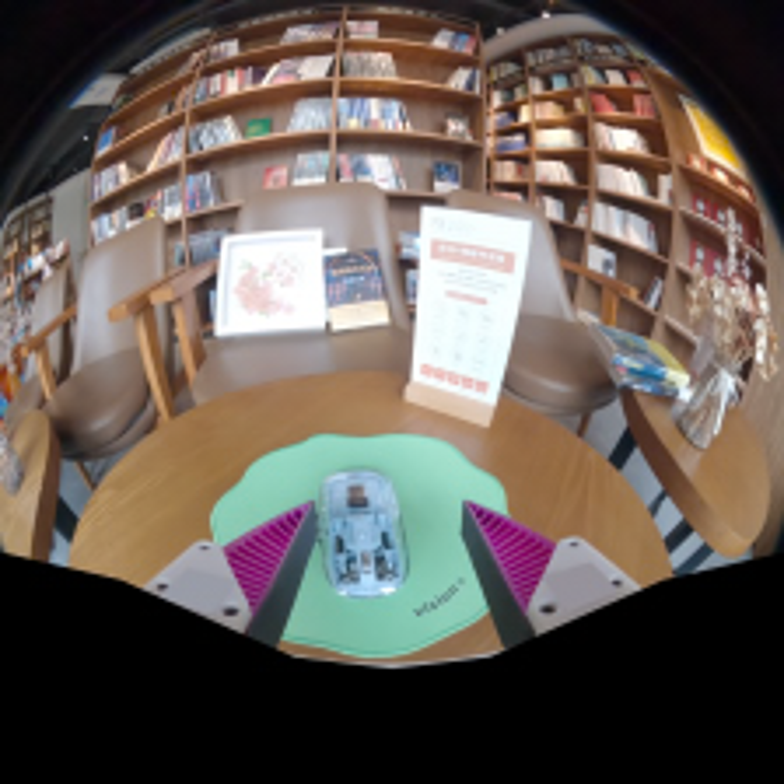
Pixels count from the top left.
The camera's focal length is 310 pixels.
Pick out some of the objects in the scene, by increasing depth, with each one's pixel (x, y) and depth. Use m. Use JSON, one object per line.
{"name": "green placemat", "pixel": [442, 593], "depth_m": 0.179}
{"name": "transparent toy car", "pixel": [362, 540], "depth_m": 0.195}
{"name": "white menu sign", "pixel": [470, 281], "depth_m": 0.273}
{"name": "colorful magazine", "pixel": [621, 376], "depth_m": 0.409}
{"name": "colorful magazine", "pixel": [621, 348], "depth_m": 0.436}
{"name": "brown leather chair", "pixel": [554, 369], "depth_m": 0.651}
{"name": "white framed picture", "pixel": [267, 281], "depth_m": 0.731}
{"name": "colorful magazine", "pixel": [355, 285], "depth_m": 0.774}
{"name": "brown leather chair", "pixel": [348, 215], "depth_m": 0.791}

